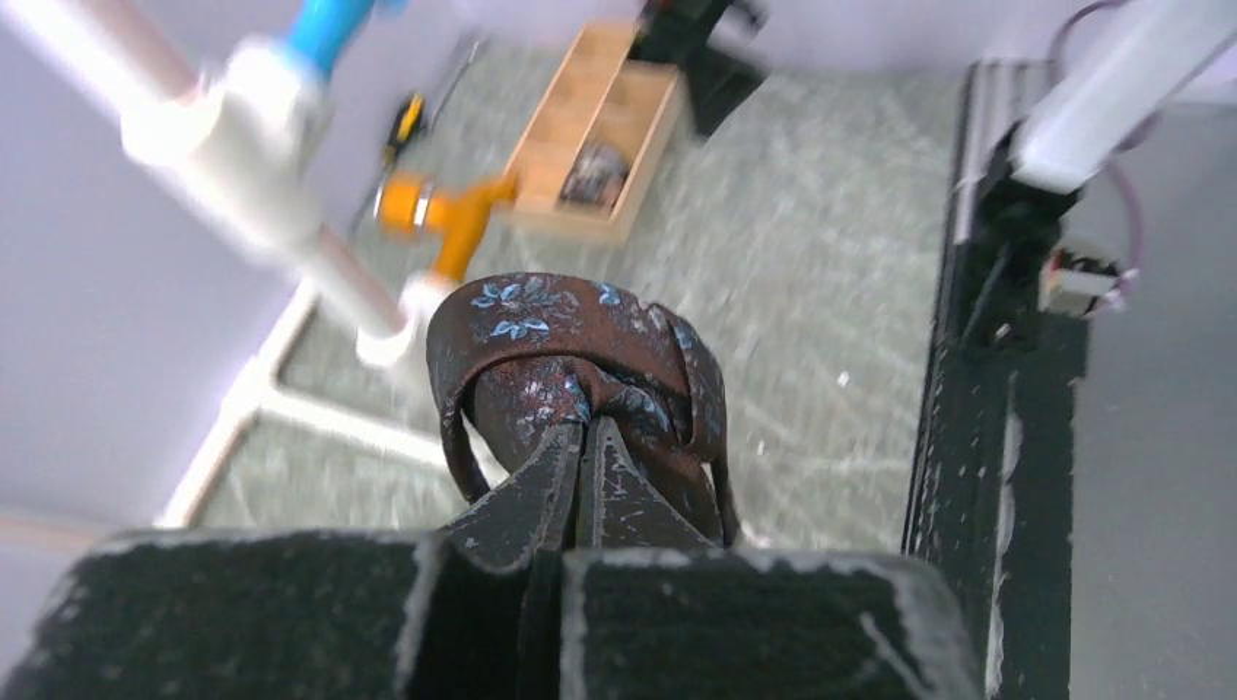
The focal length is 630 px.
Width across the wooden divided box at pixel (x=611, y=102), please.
16.8 cm.
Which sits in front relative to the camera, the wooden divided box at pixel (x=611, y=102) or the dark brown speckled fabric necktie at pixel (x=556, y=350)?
The dark brown speckled fabric necktie.
